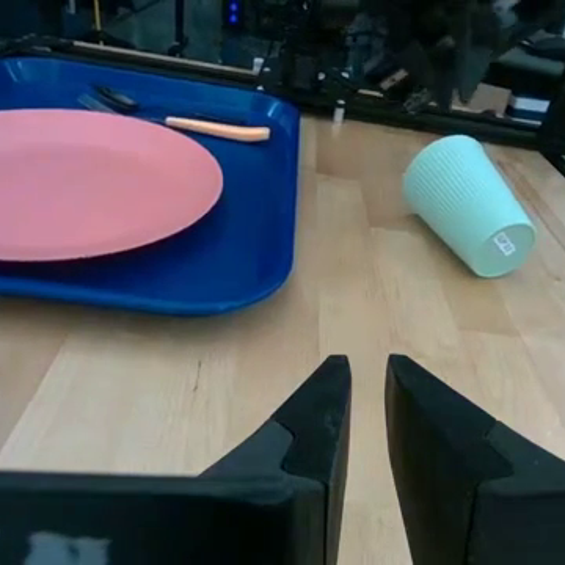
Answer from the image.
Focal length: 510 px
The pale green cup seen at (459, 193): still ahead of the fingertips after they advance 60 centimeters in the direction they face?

no

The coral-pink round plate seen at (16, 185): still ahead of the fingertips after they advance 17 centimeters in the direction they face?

yes

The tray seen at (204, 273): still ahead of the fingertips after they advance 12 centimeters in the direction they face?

yes

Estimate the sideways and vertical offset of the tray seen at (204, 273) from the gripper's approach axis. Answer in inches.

left: 3.6 / down: 2.3

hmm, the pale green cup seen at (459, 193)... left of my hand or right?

right

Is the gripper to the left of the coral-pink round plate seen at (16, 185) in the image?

no

